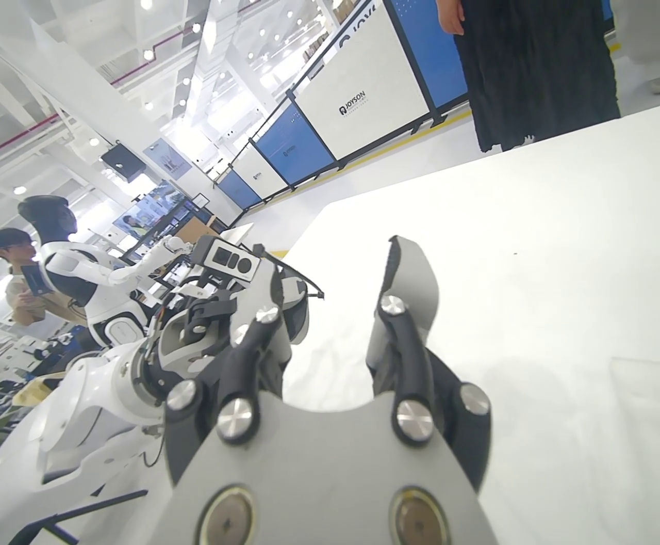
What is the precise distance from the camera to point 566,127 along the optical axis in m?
0.902

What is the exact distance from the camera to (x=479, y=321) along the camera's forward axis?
0.795 ft

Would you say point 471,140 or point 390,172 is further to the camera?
point 390,172

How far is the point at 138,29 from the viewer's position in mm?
3324

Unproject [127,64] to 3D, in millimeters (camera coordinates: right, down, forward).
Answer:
(-3495, -3320, 3838)

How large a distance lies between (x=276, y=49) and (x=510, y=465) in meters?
5.779

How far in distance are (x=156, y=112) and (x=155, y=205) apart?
6.050 ft

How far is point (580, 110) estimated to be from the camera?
839 millimetres

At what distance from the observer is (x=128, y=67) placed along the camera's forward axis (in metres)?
3.866

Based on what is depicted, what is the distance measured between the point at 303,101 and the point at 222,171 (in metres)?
2.853

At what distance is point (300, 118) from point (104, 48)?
326.5 cm

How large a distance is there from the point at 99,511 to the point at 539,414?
2.973m

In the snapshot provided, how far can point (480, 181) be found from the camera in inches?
14.98

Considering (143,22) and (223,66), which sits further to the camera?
(223,66)

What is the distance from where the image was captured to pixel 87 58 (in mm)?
3212

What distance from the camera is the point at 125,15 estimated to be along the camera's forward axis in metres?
3.146

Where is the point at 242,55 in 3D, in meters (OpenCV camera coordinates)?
(-1.660, -3.727, 4.172)

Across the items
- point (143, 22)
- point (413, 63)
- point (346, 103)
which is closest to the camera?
point (413, 63)

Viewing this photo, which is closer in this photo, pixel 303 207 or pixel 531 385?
pixel 531 385

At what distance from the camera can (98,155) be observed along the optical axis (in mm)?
4018

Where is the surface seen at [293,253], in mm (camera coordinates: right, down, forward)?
(-116, -24, 683)

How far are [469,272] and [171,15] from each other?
558.0cm

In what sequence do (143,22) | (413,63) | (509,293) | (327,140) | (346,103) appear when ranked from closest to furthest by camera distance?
1. (509,293)
2. (413,63)
3. (346,103)
4. (327,140)
5. (143,22)
